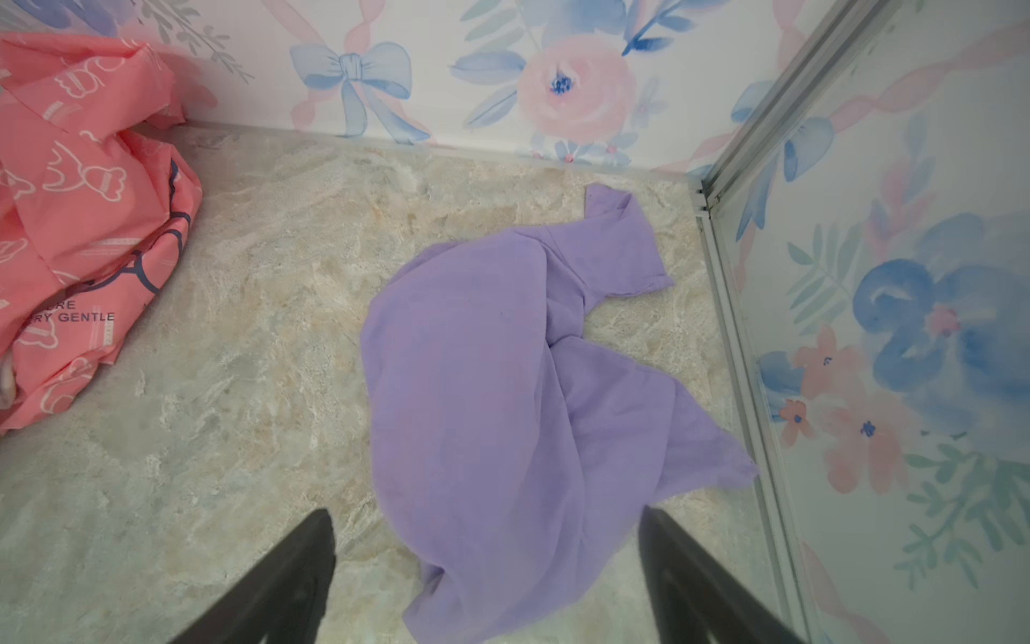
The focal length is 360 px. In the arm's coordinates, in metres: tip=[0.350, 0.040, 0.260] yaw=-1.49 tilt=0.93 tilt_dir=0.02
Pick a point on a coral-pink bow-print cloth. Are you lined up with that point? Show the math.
Coral-pink bow-print cloth: at (98, 189)
Going straight down, the gripper lands at: (464, 517)
Gap right in the picture: about -0.327 m
Gap up in the picture: about 0.246 m
Picture right, in the arm's axes = (cos(yaw), sin(yaw)) = (cos(-1.49), sin(-1.49)) = (0.081, -0.997)
Picture up, in the arm's axes = (-sin(yaw), cos(yaw)) = (0.997, 0.081)
Move = gap right * picture right + gap up * picture up = -0.327 * (0.081, -0.997) + 0.246 * (0.997, 0.081) = (0.219, 0.346) m
Goal = tip + move = (0.350, 0.040) + (0.219, 0.346) = (0.569, 0.386) m
Length of the move = sqrt(0.219^2 + 0.346^2) = 0.409 m
Lined up (within 0.02 m)? 0.409 >= 0.02, so no
